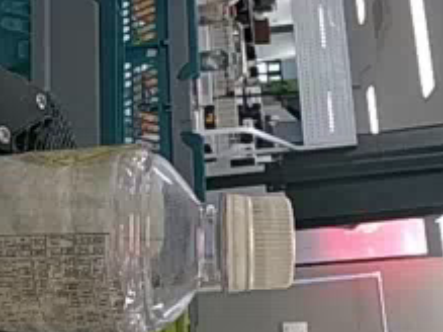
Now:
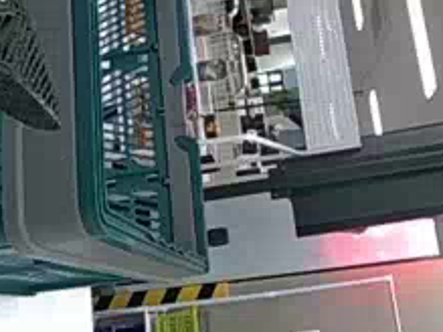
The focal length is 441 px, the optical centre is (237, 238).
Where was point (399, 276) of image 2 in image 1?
[386, 273]
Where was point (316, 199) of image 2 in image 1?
[311, 194]
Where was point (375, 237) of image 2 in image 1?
[365, 234]
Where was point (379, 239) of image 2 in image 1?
[369, 236]
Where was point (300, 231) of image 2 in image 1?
[297, 225]
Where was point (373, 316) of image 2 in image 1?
[359, 311]
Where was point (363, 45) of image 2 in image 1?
[363, 40]
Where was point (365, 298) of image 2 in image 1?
[353, 293]
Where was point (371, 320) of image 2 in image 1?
[357, 315]
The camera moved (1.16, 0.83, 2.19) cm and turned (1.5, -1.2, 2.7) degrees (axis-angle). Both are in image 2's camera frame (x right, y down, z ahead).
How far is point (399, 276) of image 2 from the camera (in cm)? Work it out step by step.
In image 1: (386, 273)
Lens distortion: small
With the camera's turn undone = (386, 273) rotated by (-1.5, 1.2, -2.7) degrees = (398, 278)
Parallax in y = 278 - 276 = 2 px, too small to triangulate
Estimated depth ≈ 216.3 cm
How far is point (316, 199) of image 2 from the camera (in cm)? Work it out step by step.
In image 1: (311, 194)
Lens distortion: small
With the camera's turn undone = (311, 194) rotated by (-1.5, 1.2, -2.7) degrees = (318, 202)
Parallax in y = 202 - 199 = 3 px, too small to triangulate
Estimated depth ≈ 156.0 cm
